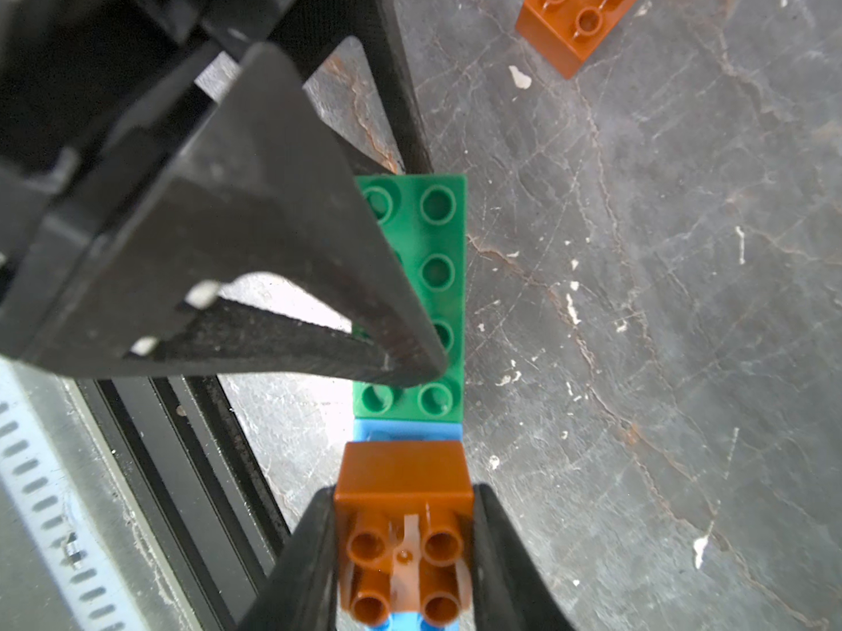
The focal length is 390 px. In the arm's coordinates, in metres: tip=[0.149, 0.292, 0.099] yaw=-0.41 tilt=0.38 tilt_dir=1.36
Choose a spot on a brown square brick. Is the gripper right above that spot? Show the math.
Brown square brick: at (405, 540)
Going straight down, the gripper lands at: (404, 506)
Gap right in the image ≈ 0.000 m
Gap up in the image ≈ -0.003 m
Image right, in the arm's axes = (cos(yaw), sin(yaw)) = (cos(-0.41), sin(-0.41)) = (0.917, -0.399)
Image up, in the arm's axes = (-sin(yaw), cos(yaw)) = (0.399, 0.917)
Move = gap right · image right + gap up · image up = 0.000 · (0.917, -0.399) + (-0.003) · (0.399, 0.917) = (-0.001, -0.003) m
Goal = tip + move = (0.149, 0.292) + (-0.001, -0.003) = (0.148, 0.289) m
Distance to move = √((-0.001)² + (-0.003)²) = 0.003 m
Lined up (within 0.02 m)? 0.003 < 0.02, so yes
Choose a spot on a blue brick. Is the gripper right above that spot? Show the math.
Blue brick: at (408, 433)
Going straight down, the gripper lands at: (404, 506)
Gap right in the image ≈ 0.000 m
Gap up in the image ≈ 0.011 m
Image right, in the arm's axes = (cos(yaw), sin(yaw)) = (cos(-0.41), sin(-0.41)) = (0.917, -0.399)
Image up, in the arm's axes = (-sin(yaw), cos(yaw)) = (0.399, 0.917)
Move = gap right · image right + gap up · image up = 0.000 · (0.917, -0.399) + 0.011 · (0.399, 0.917) = (0.004, 0.010) m
Goal = tip + move = (0.149, 0.292) + (0.004, 0.010) = (0.153, 0.302) m
Distance to move = √(0.004² + 0.010²) = 0.011 m
Lined up (within 0.02 m)? 0.011 < 0.02, so yes
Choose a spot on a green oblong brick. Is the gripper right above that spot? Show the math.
Green oblong brick: at (434, 279)
Going straight down, the gripper lands at: (404, 506)
Gap right in the image ≈ 0.007 m
Gap up in the image ≈ 0.052 m
Image right, in the arm's axes = (cos(yaw), sin(yaw)) = (cos(-0.41), sin(-0.41)) = (0.917, -0.399)
Image up, in the arm's axes = (-sin(yaw), cos(yaw)) = (0.399, 0.917)
Move = gap right · image right + gap up · image up = 0.007 · (0.917, -0.399) + 0.052 · (0.399, 0.917) = (0.027, 0.045) m
Goal = tip + move = (0.149, 0.292) + (0.027, 0.045) = (0.176, 0.337) m
Distance to move = √(0.027² + 0.045²) = 0.052 m
Lined up (within 0.02 m)? 0.052 ≥ 0.02, so no
